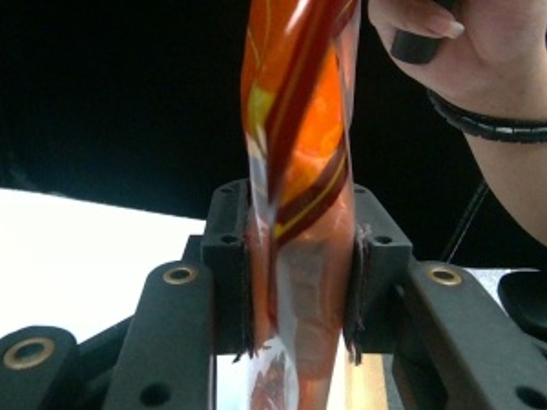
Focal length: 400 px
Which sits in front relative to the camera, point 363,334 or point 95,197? It looks like point 363,334 is nearer.
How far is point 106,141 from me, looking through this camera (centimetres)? The depth is 122.5 cm.
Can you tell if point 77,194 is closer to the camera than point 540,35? No.
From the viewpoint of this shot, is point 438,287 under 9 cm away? Yes.
